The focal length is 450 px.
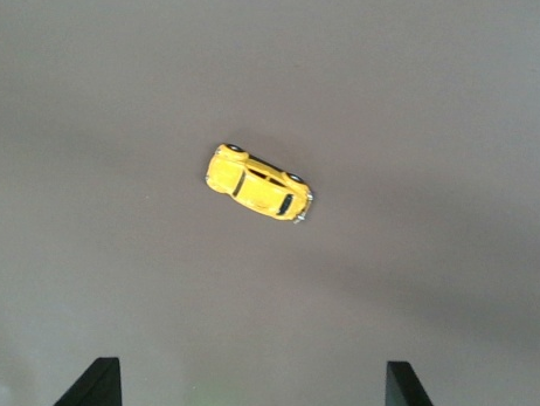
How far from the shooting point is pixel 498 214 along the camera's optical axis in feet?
1.486

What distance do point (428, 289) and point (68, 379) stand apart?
1.561ft

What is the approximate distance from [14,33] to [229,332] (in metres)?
0.390

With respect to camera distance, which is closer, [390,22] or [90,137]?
[390,22]

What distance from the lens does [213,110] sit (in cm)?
45.1

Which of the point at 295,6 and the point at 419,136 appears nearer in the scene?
the point at 295,6

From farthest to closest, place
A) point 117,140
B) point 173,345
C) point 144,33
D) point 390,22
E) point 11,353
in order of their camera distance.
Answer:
point 11,353
point 173,345
point 117,140
point 144,33
point 390,22

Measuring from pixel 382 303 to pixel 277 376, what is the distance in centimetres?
16.5

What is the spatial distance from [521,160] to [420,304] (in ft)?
0.615

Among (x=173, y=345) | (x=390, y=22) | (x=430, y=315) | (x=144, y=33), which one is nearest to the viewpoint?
(x=390, y=22)

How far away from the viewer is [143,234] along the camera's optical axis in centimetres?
51.1

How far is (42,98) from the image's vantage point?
1.529 ft

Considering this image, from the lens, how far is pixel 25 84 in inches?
18.23

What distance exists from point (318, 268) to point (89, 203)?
10.34 inches

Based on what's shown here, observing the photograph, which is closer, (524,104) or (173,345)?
(524,104)

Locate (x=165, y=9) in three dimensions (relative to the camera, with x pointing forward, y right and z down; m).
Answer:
(0.422, -0.097, -0.179)

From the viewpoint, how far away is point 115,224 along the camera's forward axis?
509mm

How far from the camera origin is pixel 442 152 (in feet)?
1.437

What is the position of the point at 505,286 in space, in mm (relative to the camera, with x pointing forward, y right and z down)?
(480, 257, 90)

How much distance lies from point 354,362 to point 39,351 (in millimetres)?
404

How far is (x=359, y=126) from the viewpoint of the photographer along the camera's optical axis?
17.30 inches

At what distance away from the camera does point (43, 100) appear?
46.6 cm

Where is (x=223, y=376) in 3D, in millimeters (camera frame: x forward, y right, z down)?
(570, -58, 218)
